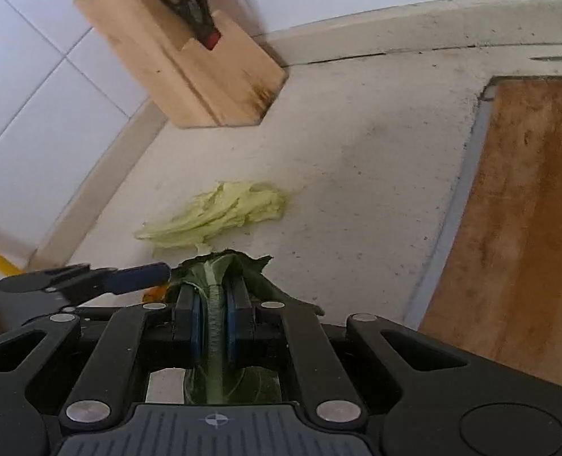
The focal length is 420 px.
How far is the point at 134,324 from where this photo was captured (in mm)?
84

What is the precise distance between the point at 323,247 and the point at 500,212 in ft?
0.421

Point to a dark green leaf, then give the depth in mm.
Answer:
(217, 275), 114 mm

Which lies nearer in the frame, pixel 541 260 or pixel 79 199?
pixel 541 260

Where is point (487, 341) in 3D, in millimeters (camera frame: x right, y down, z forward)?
(98, 54, 177)

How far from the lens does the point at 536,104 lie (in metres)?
0.222

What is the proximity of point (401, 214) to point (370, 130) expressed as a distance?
92 mm

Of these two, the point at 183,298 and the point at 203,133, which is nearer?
the point at 183,298

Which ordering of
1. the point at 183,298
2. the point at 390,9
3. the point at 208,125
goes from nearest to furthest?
the point at 183,298
the point at 390,9
the point at 208,125

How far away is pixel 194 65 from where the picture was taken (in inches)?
15.27

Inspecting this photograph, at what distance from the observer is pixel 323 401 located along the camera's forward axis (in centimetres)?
6.2

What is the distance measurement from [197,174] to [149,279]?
0.168 metres

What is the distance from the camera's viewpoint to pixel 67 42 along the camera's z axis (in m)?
0.464

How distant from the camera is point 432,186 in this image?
0.273 meters

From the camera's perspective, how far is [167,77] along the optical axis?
0.426 metres

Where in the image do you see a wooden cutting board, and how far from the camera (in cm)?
[557,230], 18.2 cm

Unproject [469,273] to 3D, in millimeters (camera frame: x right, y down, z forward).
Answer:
(96, 24, 201)

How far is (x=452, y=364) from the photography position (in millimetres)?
75

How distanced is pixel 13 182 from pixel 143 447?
52.0 centimetres
